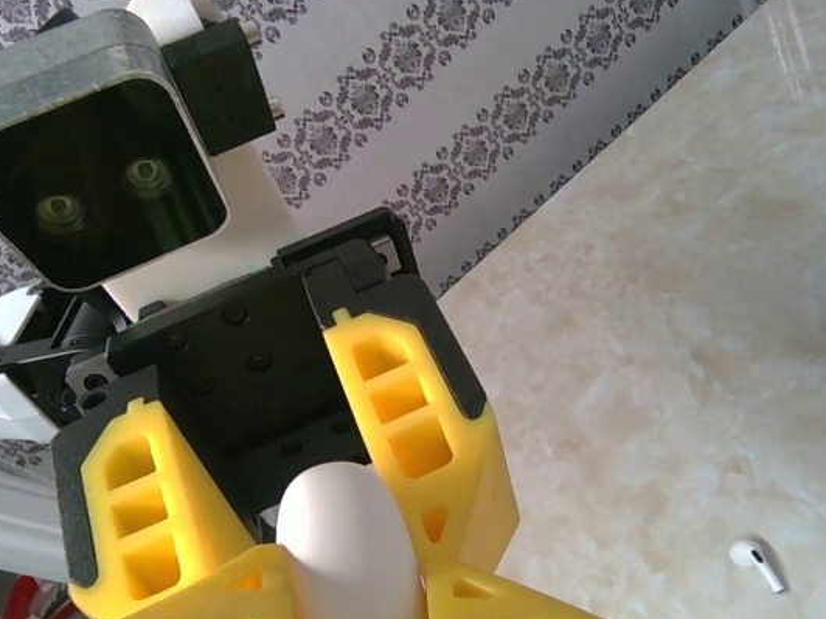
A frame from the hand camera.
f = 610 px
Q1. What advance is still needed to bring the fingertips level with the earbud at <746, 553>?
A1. 193 millimetres

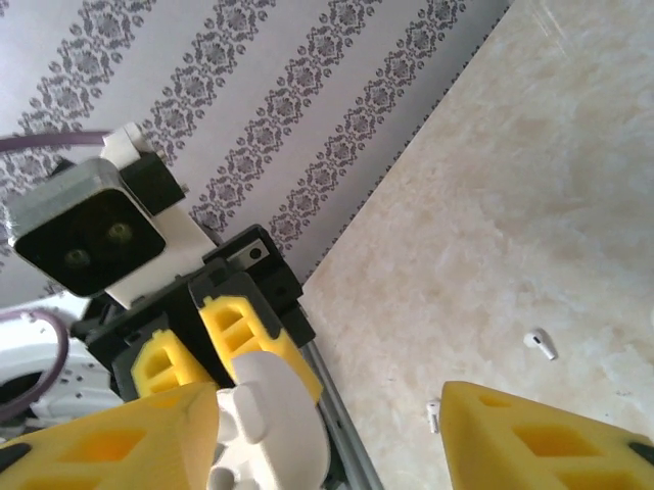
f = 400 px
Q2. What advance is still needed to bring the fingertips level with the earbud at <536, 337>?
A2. 231 millimetres

